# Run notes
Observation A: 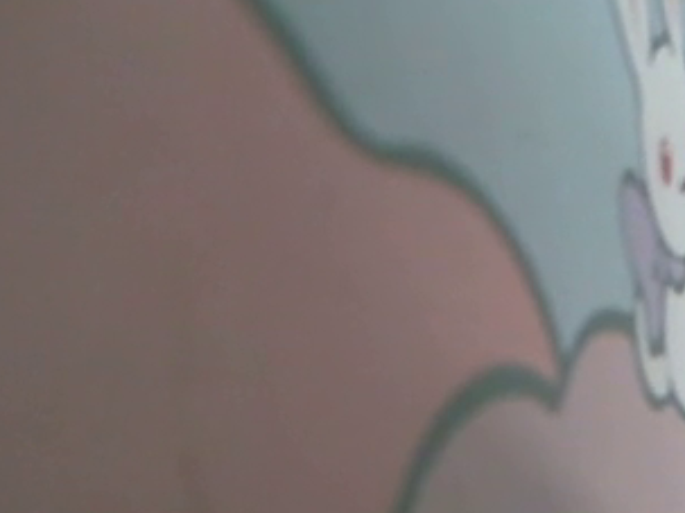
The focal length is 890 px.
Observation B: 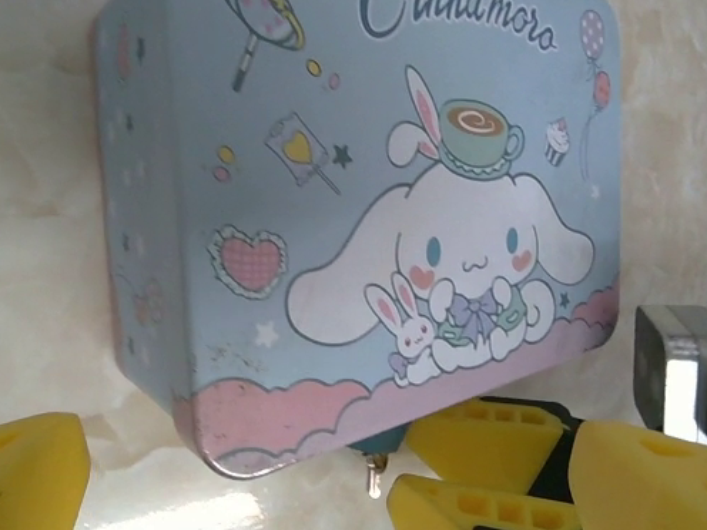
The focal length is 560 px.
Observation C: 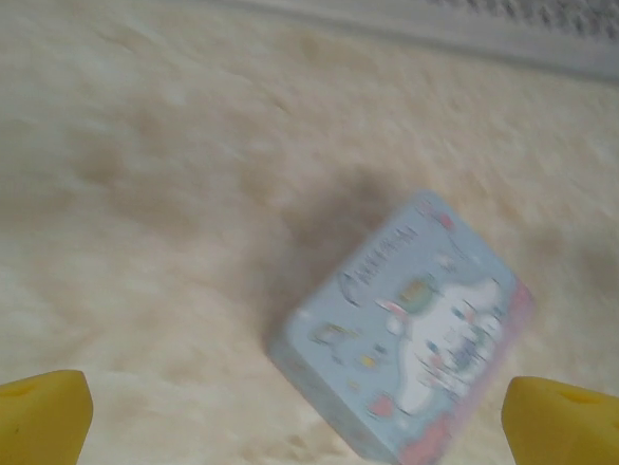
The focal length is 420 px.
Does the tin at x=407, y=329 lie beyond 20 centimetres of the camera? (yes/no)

yes

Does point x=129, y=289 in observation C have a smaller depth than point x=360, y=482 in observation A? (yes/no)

no

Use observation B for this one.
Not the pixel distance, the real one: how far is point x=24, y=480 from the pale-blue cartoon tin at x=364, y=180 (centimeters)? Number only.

9.5

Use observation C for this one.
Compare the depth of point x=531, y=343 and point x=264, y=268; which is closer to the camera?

point x=264, y=268

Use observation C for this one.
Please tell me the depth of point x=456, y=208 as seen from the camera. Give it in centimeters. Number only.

44.3

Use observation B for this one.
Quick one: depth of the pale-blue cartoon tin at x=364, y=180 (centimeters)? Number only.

14.0

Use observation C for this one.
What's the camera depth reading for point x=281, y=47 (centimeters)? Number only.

45.5

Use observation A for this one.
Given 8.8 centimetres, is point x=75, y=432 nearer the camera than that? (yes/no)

yes

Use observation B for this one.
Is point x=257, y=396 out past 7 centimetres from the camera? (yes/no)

yes

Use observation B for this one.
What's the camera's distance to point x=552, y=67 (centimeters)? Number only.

18.3

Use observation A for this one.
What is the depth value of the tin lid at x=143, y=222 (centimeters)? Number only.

4.1

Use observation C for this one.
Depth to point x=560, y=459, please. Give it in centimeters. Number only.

7.7

